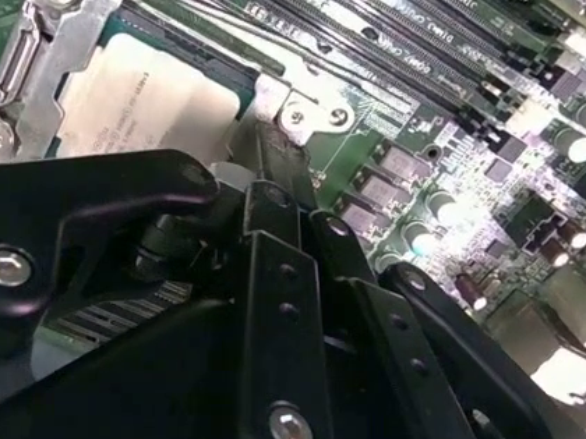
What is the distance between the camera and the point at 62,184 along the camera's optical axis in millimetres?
85

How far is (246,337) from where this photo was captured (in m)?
0.07

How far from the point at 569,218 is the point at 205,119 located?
0.12 meters

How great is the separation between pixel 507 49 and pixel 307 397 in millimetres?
123

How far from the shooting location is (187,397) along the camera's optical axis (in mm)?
69

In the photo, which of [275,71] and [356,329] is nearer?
[356,329]

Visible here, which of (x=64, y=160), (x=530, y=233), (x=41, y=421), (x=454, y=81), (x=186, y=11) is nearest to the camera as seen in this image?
(x=41, y=421)

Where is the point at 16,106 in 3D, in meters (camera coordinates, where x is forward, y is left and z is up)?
(0.142, 0.076, 0.031)

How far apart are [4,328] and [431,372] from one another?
0.06 metres

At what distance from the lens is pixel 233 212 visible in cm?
11.6

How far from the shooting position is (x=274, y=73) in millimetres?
151

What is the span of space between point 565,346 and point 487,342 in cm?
8.2

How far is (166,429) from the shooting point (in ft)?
0.21

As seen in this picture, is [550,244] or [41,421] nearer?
[41,421]

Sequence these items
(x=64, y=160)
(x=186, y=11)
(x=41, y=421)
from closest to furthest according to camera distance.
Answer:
(x=41, y=421)
(x=64, y=160)
(x=186, y=11)

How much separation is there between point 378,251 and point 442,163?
0.04 m

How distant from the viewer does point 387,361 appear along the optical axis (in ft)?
0.28

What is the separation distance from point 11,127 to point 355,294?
0.348 feet

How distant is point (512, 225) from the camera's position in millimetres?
189

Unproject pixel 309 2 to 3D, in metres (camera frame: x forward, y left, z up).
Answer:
(0.144, -0.004, 0.057)

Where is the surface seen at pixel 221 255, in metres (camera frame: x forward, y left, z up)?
(0.110, 0.014, -0.007)

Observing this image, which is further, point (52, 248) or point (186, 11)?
point (186, 11)

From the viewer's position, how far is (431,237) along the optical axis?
0.18 m
